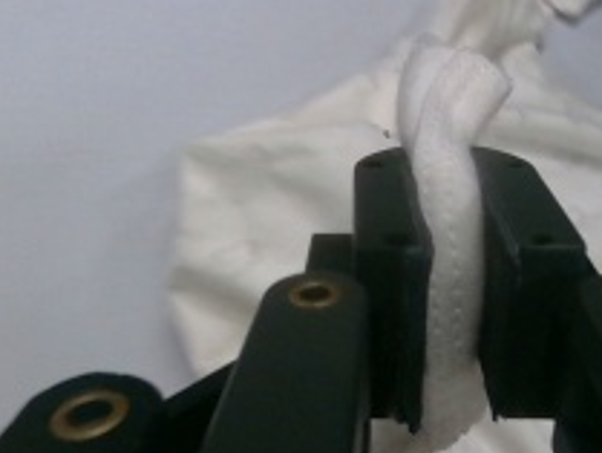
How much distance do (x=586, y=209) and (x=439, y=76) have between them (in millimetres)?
170

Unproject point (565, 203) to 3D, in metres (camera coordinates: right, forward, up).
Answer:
(0.119, 0.269, 0.011)

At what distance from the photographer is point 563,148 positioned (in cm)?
28.6

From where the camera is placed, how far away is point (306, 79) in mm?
291

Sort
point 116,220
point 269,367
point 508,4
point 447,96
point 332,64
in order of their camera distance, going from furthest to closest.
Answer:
point 508,4
point 332,64
point 116,220
point 447,96
point 269,367

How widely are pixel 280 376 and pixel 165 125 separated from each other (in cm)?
21.4

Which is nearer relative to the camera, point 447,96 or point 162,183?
point 447,96

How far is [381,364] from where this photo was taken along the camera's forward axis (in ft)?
0.290

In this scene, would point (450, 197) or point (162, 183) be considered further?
point (162, 183)

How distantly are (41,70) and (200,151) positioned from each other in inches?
2.87

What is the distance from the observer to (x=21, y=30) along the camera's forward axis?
0.285 m

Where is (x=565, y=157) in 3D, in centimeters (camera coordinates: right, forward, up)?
(12.6, 28.4, 3.3)

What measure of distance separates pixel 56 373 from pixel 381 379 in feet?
0.488

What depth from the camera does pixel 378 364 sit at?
0.291 feet

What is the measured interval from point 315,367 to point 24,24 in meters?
0.267

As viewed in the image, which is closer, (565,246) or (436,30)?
(565,246)

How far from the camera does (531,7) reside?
0.336 m

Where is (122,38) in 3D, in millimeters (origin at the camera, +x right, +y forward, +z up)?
(-75, 290, 81)

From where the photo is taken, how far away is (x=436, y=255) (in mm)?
95

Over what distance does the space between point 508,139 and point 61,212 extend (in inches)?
7.49

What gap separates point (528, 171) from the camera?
10.7 centimetres

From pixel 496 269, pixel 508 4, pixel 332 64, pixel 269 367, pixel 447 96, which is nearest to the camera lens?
pixel 269 367

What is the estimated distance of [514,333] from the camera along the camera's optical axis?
0.273ft
